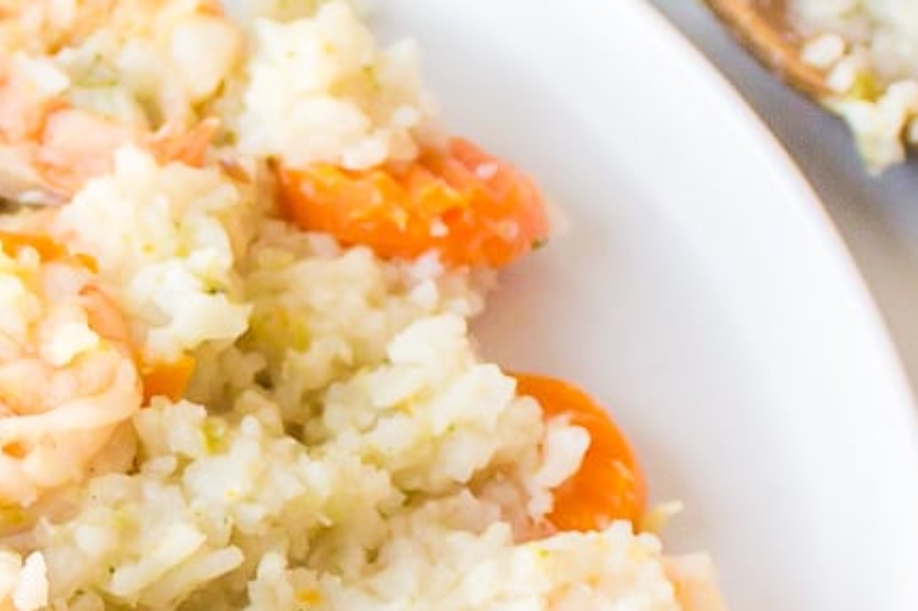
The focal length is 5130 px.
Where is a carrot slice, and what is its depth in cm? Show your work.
Location: (423, 206)
Edge pixels: (280, 199), (549, 223)
Size in pixels = sqrt((549 - 280)^2 + (223 - 199)^2) = 270 px
Real size: about 3.3 cm
Depth = focal length * real size / size in pixels = 5130 * 3.3 / 270 = 62.7 cm
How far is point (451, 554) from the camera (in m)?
0.595
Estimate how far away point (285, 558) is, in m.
0.595
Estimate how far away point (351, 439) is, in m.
0.604
